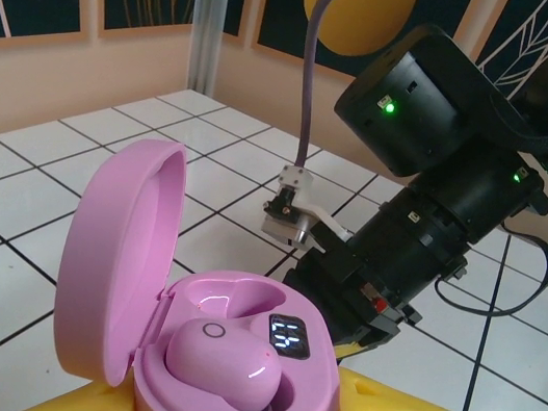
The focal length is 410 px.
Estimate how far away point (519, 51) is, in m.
0.54
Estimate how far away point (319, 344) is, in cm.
8.6
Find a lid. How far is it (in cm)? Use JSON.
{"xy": [125, 227], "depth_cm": 5.7}
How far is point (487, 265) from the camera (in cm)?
49.7
